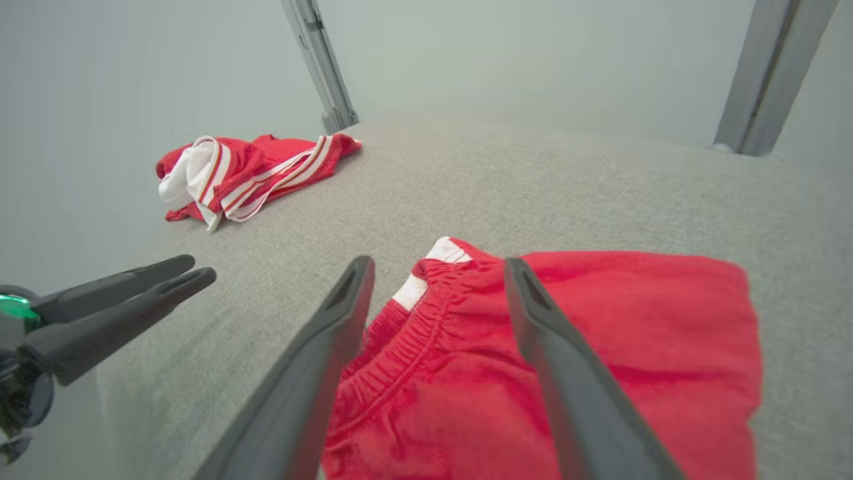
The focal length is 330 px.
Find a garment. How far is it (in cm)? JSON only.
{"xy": [223, 175], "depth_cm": 34.2}
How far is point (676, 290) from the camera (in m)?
0.122
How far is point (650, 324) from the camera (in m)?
0.117
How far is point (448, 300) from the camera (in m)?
0.157
